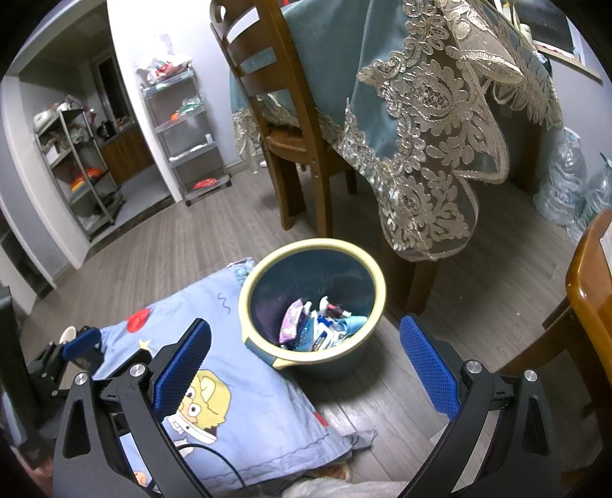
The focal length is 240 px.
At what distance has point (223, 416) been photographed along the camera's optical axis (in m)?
0.289

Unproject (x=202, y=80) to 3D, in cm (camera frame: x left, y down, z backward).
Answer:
(66.1, -109.4, -109.5)

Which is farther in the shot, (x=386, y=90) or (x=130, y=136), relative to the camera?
(x=130, y=136)

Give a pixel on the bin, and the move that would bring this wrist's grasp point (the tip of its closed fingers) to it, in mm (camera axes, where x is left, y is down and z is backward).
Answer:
[267,269], offset (81, -3, -350)

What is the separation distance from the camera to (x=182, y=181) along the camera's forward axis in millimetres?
1429

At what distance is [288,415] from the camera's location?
279 millimetres

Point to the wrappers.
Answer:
(306,329)

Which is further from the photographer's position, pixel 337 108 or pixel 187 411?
pixel 337 108

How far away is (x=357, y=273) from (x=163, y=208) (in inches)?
63.26

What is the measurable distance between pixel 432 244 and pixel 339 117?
0.294 m

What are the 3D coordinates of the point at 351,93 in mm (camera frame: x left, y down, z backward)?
(-73, -259, -315)

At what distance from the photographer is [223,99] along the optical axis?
4.173 feet

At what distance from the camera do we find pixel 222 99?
126.9 cm

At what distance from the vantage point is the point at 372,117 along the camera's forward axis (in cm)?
30.0

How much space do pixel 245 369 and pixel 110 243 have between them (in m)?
1.783

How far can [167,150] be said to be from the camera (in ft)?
3.985

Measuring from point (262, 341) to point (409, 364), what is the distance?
15.25 inches

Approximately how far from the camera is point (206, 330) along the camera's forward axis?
107 mm

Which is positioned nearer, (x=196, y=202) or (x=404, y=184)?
(x=404, y=184)
